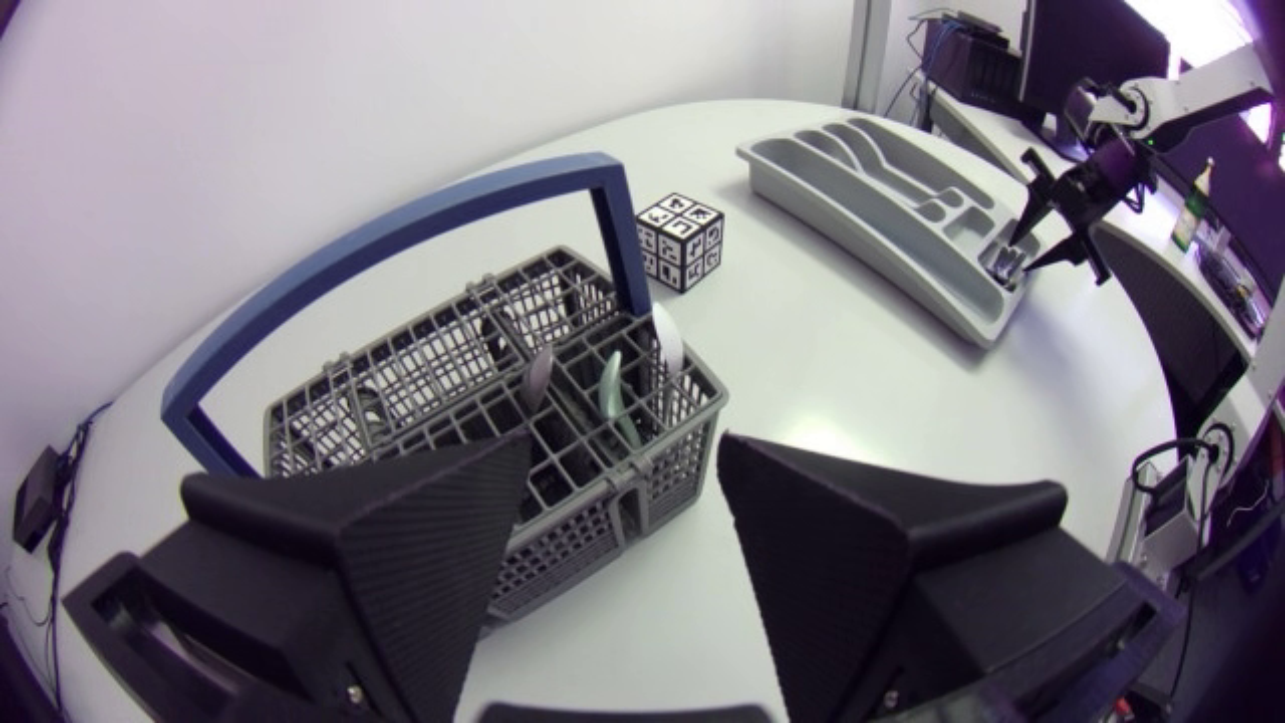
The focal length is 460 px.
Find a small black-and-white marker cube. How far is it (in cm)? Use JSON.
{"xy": [679, 223], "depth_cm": 39.0}
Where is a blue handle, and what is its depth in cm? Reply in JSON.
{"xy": [506, 189], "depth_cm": 14.7}
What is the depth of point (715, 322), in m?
0.39
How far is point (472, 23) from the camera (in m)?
0.50
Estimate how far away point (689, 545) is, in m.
0.26
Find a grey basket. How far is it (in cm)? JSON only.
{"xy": [617, 489], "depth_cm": 16.9}
